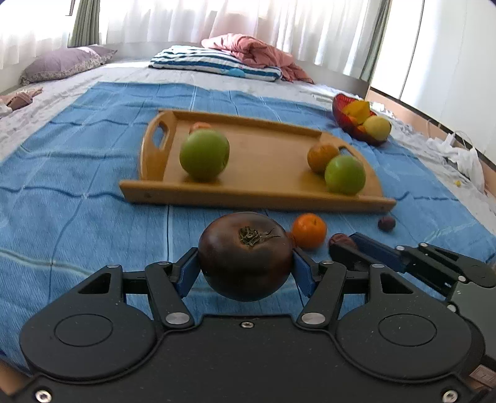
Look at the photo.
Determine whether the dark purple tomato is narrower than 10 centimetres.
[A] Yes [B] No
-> A
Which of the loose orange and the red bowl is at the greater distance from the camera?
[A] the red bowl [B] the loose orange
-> A
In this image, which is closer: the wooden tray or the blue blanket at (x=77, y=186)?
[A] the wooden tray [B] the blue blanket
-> B
